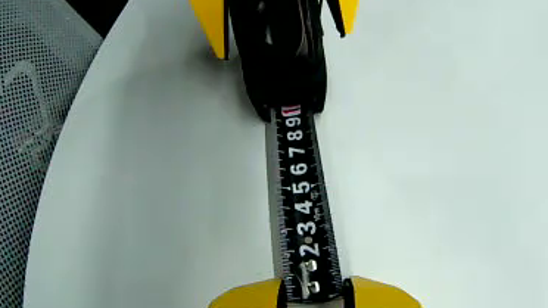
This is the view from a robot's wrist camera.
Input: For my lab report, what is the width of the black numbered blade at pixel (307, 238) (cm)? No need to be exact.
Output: 2 centimetres
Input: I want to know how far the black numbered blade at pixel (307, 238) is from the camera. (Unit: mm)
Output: 128 millimetres
